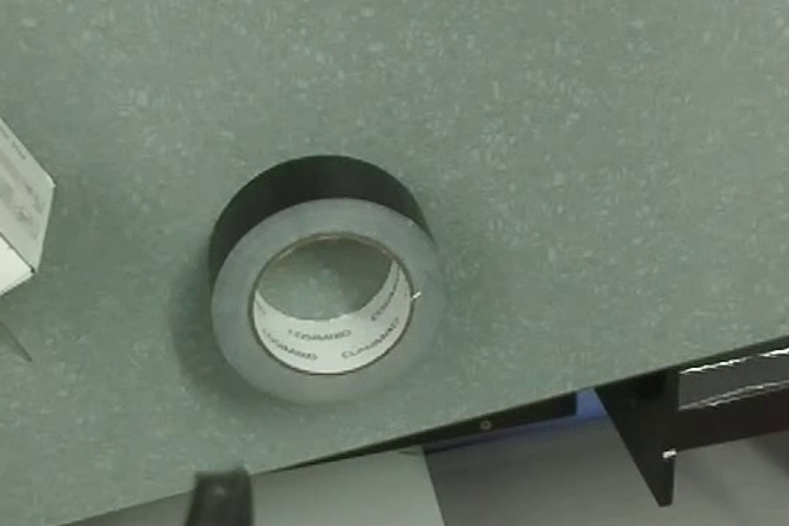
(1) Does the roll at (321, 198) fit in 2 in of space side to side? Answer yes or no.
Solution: No
